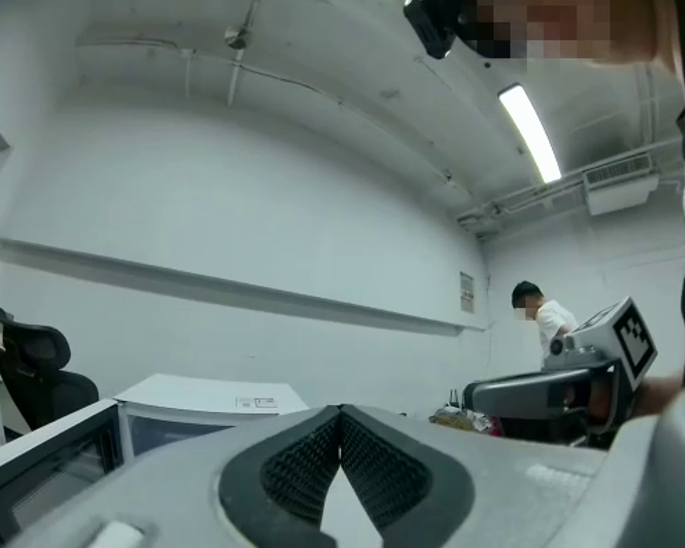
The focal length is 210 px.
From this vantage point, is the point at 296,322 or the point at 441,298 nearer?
the point at 296,322

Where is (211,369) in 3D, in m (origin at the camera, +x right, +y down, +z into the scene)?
(-0.906, 0.633, 1.203)

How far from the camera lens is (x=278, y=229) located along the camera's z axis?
5.061 feet

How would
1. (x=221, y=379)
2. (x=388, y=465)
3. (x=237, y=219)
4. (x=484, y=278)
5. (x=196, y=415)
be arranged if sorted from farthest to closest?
(x=484, y=278) → (x=237, y=219) → (x=221, y=379) → (x=196, y=415) → (x=388, y=465)

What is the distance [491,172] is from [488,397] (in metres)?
3.105

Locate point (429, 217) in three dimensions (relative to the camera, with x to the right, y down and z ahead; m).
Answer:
(1.085, -0.736, 2.537)

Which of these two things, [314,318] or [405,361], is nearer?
[314,318]

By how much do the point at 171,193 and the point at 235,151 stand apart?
1.975 feet

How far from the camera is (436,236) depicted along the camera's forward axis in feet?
8.252

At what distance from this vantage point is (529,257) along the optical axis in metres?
2.496

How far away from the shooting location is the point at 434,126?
1.915 m

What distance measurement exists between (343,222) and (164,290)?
148.5 cm

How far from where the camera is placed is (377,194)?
215.2 cm

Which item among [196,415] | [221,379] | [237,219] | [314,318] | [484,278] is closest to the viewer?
[196,415]

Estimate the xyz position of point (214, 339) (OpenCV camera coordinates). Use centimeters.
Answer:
(-88.8, 42.9, 126.5)

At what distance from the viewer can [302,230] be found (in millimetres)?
1638

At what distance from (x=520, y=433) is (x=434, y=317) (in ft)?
7.510

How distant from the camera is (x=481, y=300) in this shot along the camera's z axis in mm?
2845

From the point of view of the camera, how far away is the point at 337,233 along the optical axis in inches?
70.55

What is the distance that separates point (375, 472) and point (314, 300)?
5.290 ft

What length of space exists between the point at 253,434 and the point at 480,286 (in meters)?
3.560

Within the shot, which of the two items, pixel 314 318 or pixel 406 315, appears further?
pixel 406 315

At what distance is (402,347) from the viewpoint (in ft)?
6.656
